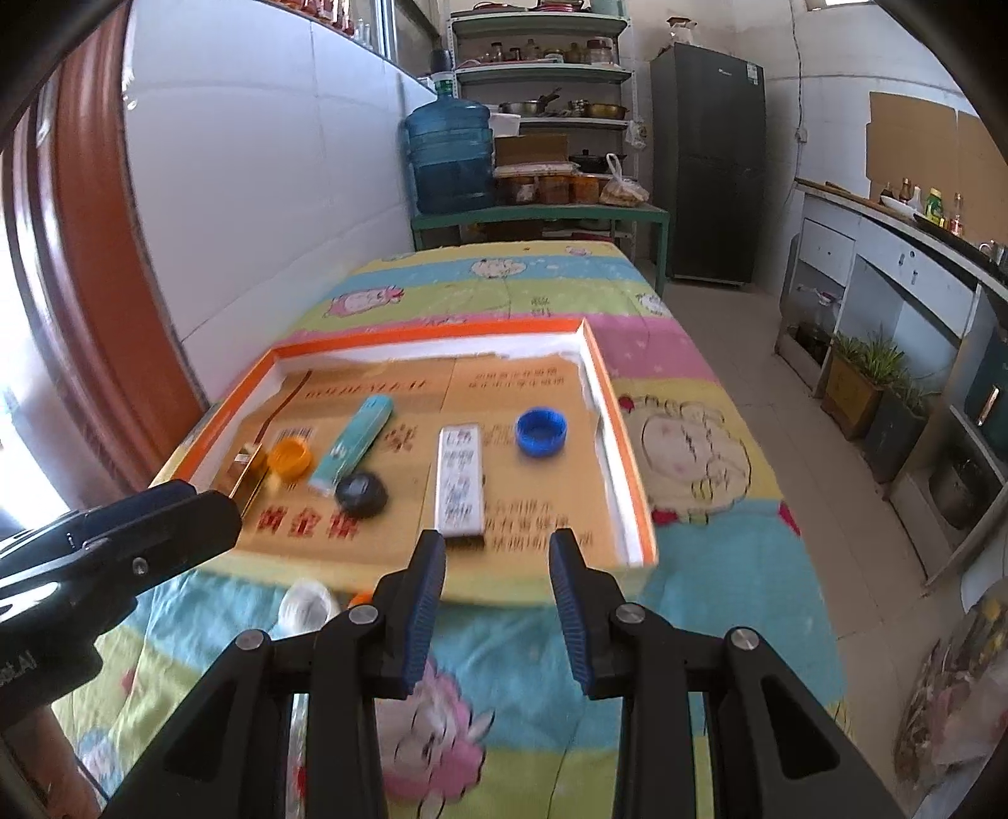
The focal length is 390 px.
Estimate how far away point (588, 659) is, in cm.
6.9
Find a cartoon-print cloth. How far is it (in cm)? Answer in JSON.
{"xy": [498, 732], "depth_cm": 12.4}
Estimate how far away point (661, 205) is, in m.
1.807
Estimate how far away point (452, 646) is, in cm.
15.3
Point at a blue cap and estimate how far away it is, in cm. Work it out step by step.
Location: (540, 430)
Endpoints: (515, 432), (566, 432)
Size in the image = 566 - 515 = 51 px
Actual size ≈ 3.2 cm
Distance from the camera = focal length · actual size / size in the image = 390 · 3.2 / 51 = 24.5 cm
